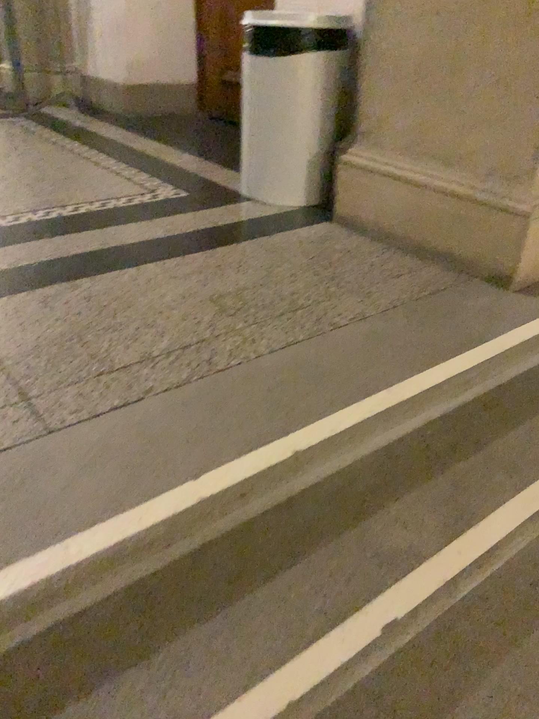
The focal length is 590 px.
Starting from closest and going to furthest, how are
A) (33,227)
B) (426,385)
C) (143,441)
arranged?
(143,441) < (426,385) < (33,227)

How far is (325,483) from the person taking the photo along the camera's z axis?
135 centimetres

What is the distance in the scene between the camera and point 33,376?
139 cm

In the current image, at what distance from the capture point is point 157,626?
102 cm

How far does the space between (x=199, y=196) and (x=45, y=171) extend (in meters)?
0.90

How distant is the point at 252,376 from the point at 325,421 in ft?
0.81

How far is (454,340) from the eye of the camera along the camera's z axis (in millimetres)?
1608

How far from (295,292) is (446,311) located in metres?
0.46

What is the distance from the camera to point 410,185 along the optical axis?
2.08 meters

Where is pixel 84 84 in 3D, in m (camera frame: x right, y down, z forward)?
(-1.42, -2.06, 4.59)

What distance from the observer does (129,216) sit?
7.98ft

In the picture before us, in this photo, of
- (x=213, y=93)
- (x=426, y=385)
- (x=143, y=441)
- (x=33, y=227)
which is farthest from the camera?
(x=213, y=93)

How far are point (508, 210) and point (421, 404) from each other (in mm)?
757

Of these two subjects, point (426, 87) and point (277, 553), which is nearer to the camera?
point (277, 553)

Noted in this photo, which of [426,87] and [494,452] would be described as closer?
[494,452]

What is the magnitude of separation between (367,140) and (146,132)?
217 centimetres

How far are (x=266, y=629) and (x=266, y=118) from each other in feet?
6.67

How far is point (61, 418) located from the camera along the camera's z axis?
1.26 meters

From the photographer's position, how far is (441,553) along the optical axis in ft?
3.86

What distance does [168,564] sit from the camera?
1141 mm

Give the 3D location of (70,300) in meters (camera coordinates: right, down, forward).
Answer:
(-0.58, -0.15, 1.73)

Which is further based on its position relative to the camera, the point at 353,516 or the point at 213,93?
the point at 213,93

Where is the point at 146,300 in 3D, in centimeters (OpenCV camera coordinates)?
(-36, -15, 175)
